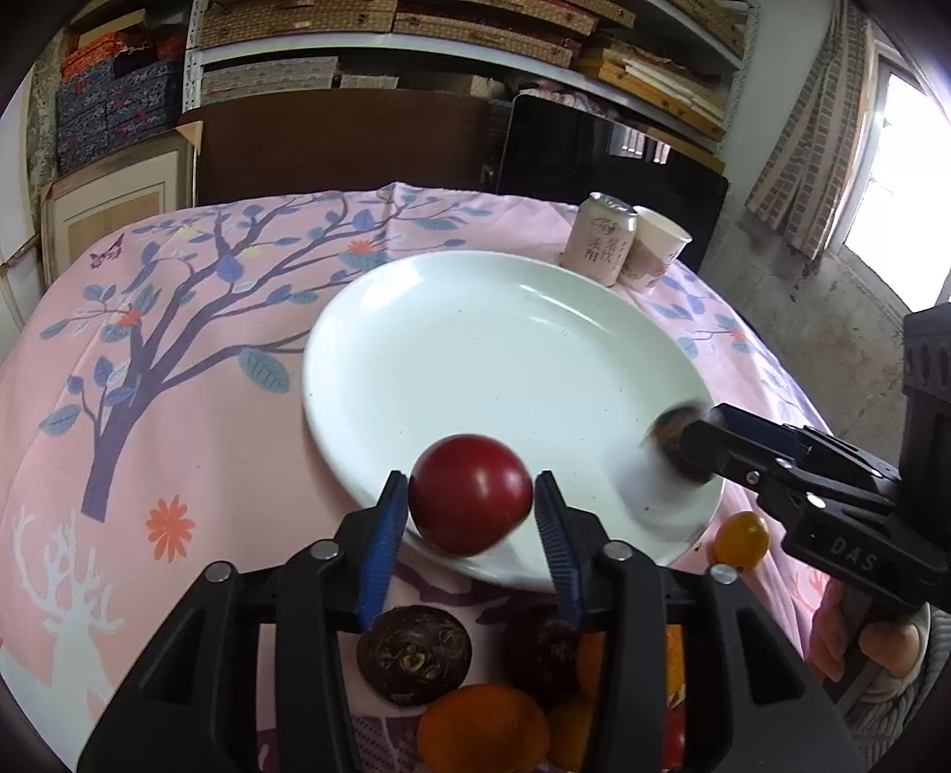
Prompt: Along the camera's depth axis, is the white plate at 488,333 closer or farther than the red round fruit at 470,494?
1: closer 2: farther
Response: 2

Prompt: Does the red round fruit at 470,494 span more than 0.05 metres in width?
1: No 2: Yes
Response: 1

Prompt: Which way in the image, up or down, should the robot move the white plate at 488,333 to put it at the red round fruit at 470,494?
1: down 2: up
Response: 1

